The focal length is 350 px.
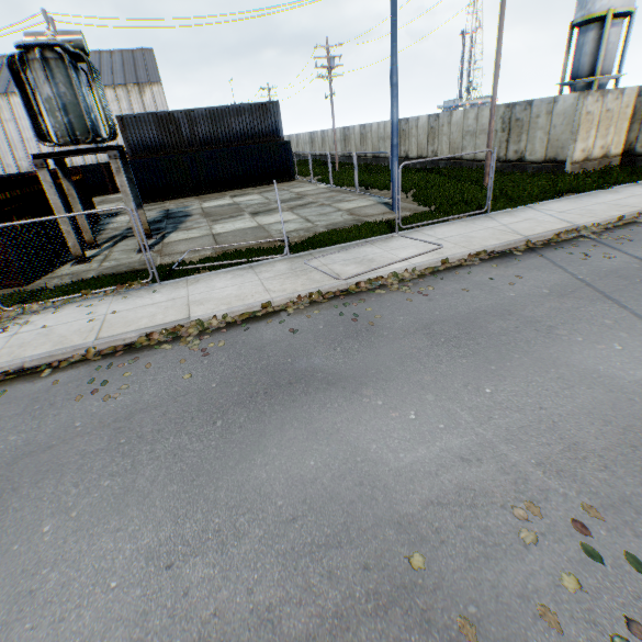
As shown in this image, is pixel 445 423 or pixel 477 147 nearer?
pixel 445 423

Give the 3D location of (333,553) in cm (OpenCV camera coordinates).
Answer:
(11, 213, 331)

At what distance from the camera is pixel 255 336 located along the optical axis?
698 centimetres

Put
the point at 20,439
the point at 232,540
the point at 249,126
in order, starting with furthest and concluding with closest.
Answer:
the point at 249,126
the point at 20,439
the point at 232,540

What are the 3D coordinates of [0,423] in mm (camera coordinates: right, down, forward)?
(-4968, 1570, 5405)

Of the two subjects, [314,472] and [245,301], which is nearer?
[314,472]

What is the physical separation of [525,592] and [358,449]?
6.34 feet

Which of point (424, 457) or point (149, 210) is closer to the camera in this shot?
point (424, 457)

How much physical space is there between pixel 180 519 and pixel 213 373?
258cm

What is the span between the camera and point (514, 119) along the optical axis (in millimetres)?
18655

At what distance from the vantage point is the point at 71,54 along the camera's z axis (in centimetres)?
1060

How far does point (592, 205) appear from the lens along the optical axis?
1222cm

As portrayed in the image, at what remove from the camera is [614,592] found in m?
2.88

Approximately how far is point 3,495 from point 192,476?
2.30 meters

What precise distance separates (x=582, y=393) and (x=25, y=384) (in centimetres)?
892

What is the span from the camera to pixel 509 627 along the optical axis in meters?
2.74

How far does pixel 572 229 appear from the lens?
1038 centimetres

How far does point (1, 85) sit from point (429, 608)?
206ft

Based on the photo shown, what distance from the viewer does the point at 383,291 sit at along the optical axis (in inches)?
324

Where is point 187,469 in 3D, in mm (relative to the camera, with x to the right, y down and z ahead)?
(-1631, 1791, 4301)

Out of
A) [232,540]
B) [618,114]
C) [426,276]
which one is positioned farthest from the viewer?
[618,114]

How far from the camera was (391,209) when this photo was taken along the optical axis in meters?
15.1

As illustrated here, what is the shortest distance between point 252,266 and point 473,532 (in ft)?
27.8
